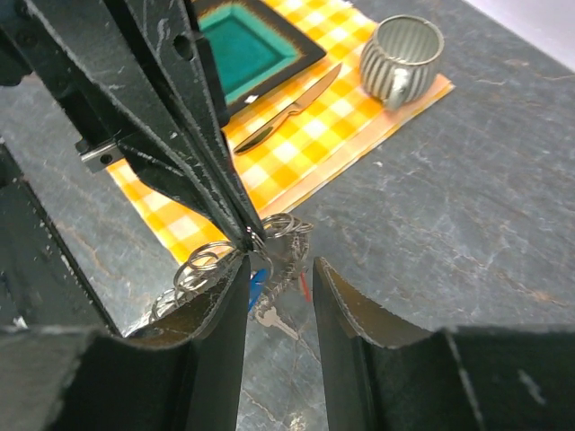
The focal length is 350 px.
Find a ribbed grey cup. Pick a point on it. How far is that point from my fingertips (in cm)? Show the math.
Where the fingertips would meet: pixel (281, 265), depth: about 14.9 cm
Ribbed grey cup: pixel (402, 51), depth: about 46.5 cm
Forward = object depth - fingertip depth = 46.5 - 14.9 = 31.6 cm
Right of the fingertips: about 15.7 cm
Down from the fingertips: about -24.0 cm
Straight-line distance = sqrt(forward^2 + right^2 + down^2) = sqrt(31.6^2 + 15.7^2 + (-24.0)^2) = 42.7 cm
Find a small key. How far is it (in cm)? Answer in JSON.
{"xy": [270, 319], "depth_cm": 36.0}
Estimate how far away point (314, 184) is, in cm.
42.2
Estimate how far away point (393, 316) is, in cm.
8.6
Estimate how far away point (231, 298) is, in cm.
10.1
